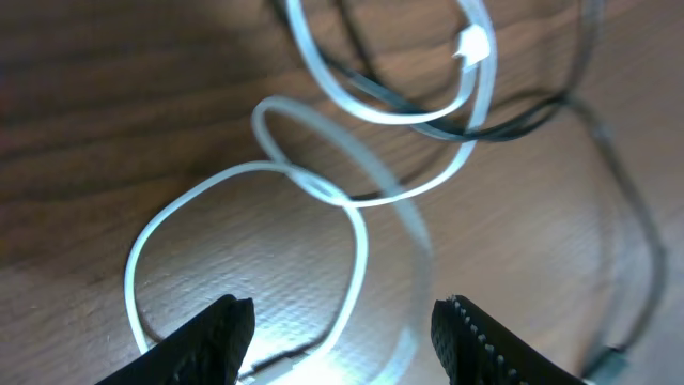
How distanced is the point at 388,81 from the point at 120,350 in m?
0.16

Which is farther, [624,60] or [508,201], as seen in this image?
[624,60]

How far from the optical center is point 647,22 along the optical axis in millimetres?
261

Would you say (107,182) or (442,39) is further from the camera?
(442,39)

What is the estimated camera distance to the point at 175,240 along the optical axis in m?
0.14

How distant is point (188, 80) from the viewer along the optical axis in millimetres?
138

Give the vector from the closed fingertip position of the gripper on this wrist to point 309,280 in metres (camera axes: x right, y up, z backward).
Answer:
(-0.015, -0.006, -0.064)

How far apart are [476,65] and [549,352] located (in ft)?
0.61

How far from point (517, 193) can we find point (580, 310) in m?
0.10

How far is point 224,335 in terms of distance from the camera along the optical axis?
0.08 m

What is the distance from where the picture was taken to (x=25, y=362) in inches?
4.68

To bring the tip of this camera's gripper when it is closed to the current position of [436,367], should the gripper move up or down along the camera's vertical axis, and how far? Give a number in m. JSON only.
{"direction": "down", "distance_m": 0.061}

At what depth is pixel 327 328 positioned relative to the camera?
16.3cm

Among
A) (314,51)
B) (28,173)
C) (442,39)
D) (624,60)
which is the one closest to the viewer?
(28,173)

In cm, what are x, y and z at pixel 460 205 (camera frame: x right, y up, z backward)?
(6.4, -0.7, -19.3)

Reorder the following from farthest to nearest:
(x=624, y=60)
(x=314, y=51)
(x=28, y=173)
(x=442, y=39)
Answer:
(x=624, y=60) > (x=442, y=39) > (x=314, y=51) > (x=28, y=173)

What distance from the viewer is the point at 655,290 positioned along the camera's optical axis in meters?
0.27

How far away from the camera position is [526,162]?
0.21 m

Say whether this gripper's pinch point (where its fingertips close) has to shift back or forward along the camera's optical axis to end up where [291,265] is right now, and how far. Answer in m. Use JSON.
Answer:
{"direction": "forward", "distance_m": 0.060}

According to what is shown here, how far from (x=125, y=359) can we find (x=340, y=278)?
0.09 metres

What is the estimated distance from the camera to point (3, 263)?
0.381ft

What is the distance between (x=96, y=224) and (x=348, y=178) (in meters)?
0.10

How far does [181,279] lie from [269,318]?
0.134 ft

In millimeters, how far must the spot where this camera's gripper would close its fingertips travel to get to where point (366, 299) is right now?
78

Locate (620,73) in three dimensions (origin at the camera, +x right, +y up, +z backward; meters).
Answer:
(0.200, 0.087, -0.249)

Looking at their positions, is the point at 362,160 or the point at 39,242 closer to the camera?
the point at 39,242

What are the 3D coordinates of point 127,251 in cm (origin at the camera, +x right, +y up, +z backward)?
(-8.2, -2.2, -13.0)
